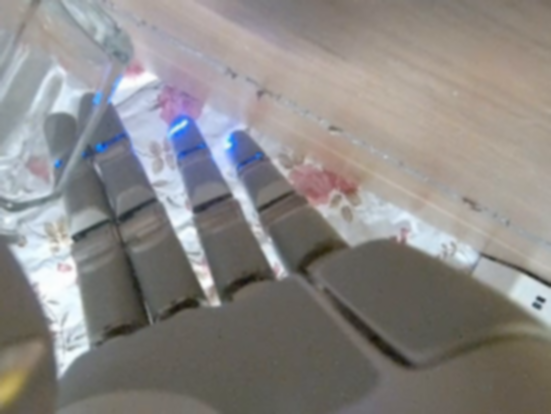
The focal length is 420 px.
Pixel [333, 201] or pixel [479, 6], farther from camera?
Pixel [333, 201].
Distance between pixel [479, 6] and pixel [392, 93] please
84 mm.
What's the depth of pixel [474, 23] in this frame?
120 mm.
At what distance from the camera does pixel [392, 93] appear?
197 mm.
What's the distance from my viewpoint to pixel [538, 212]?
284 mm.
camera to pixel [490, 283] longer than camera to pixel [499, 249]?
Yes.
